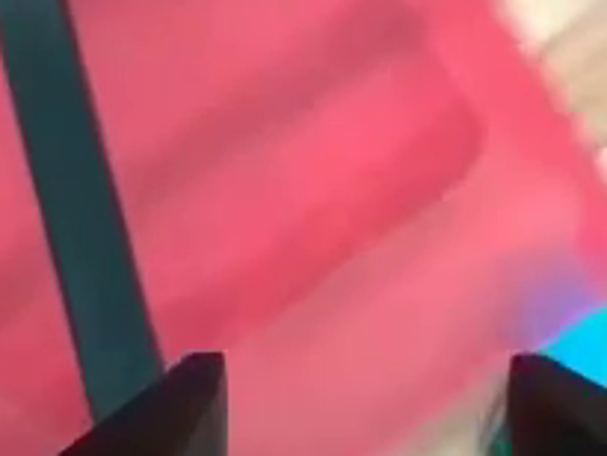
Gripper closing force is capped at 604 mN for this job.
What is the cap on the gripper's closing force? 604 mN
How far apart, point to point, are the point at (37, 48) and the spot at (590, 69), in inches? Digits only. 6.5
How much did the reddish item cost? The photo can't tell us what it cost.
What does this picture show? A blurry close-up of a large pinkish-red surface crossed by a dark strip, with something bright blue at the right and black gripper tips along the bottom.
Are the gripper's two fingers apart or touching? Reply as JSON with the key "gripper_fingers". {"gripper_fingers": "apart"}
